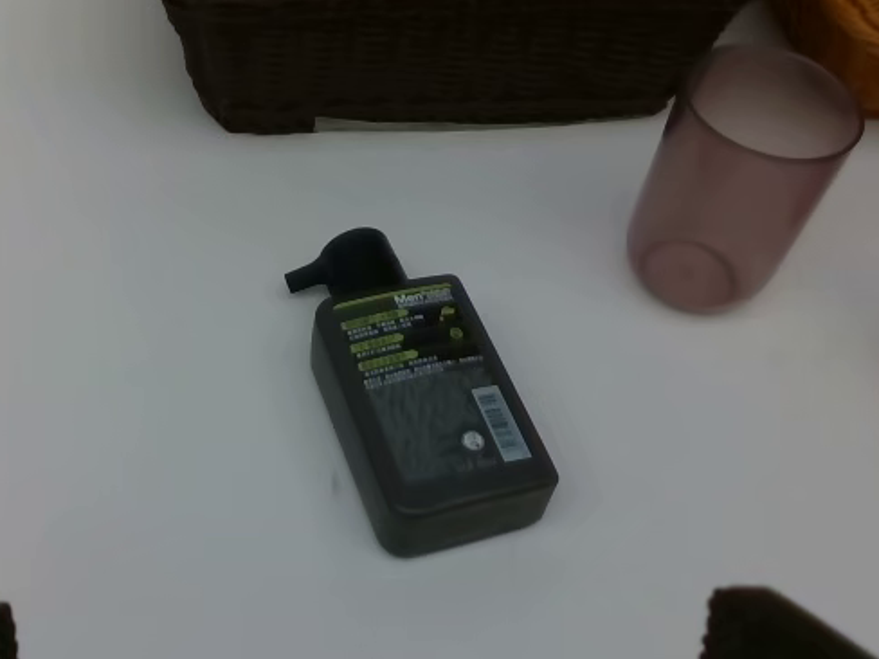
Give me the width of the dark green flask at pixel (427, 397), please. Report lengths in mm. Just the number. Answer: 68
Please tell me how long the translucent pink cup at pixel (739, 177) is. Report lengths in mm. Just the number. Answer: 112
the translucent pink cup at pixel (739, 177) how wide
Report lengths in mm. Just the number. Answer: 65
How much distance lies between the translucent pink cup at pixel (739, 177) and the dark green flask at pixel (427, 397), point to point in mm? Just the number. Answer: 143
